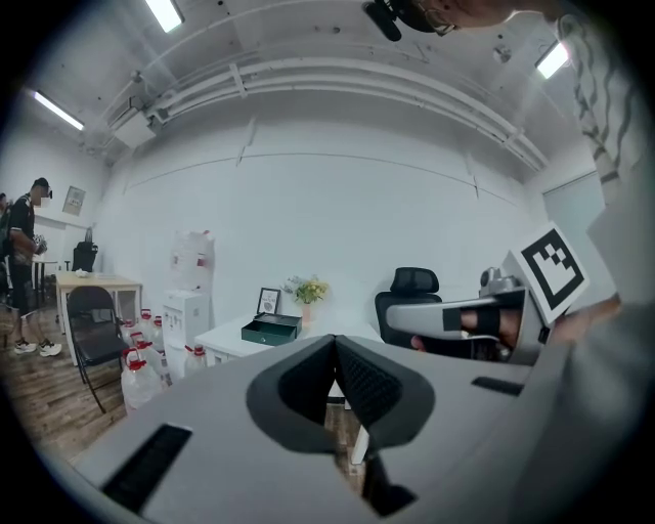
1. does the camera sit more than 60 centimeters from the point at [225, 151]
Yes
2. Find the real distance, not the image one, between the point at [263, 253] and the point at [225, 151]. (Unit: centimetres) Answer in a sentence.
The point at [263, 253] and the point at [225, 151] sit about 123.7 centimeters from each other.
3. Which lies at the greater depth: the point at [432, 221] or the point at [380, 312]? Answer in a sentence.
Of the pair the point at [432, 221] and the point at [380, 312], the one farther out is the point at [432, 221].
